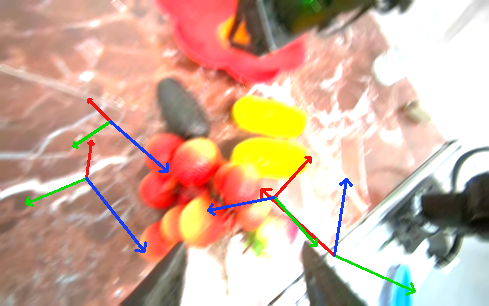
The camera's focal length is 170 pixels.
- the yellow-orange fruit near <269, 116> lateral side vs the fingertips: Right.
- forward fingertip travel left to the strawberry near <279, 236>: 7 cm.
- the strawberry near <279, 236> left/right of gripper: Right.
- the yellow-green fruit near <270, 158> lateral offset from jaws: Right: 4 cm.
